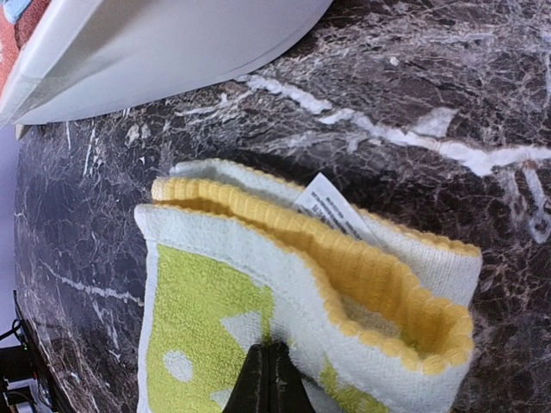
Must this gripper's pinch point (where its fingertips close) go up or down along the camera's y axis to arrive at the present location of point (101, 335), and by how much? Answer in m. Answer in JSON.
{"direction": "down", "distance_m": 0.044}

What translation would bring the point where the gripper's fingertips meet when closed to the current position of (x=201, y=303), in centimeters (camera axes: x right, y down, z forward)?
(-2.3, -1.8, 0.5)

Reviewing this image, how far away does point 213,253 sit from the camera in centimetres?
9.7

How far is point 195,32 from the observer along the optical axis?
0.062m

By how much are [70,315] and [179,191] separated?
0.226 metres

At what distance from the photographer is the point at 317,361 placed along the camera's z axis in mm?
77

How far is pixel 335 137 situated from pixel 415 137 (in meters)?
0.026

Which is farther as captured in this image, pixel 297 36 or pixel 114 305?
pixel 114 305

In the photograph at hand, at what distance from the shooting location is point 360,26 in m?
0.086

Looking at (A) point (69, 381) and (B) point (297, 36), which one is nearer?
(B) point (297, 36)

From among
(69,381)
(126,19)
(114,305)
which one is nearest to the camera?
(126,19)

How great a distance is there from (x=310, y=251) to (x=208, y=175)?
0.168 feet

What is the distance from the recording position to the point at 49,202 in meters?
0.263

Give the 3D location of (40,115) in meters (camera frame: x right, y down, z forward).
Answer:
(-0.112, -0.045, 0.111)

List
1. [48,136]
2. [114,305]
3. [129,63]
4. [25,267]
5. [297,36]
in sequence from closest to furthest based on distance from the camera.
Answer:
[129,63]
[297,36]
[114,305]
[48,136]
[25,267]

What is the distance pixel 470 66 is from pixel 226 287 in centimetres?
10.4

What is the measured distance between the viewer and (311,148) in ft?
0.314

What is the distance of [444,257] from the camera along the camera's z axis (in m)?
0.063

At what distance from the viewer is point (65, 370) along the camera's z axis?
0.838ft

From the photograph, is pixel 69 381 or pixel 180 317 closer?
pixel 180 317

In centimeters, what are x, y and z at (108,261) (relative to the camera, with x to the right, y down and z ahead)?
(-10.5, 3.6, 17.2)

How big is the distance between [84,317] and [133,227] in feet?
0.397

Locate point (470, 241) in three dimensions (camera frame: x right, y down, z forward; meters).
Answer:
(0.056, 0.009, 0.067)

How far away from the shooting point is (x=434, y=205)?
0.074 meters

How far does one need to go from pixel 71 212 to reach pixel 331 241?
0.231 metres

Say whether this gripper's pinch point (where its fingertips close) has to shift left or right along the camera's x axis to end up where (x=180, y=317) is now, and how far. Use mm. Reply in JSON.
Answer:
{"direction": "left", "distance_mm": 33}

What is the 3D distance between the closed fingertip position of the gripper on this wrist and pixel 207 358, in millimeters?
22
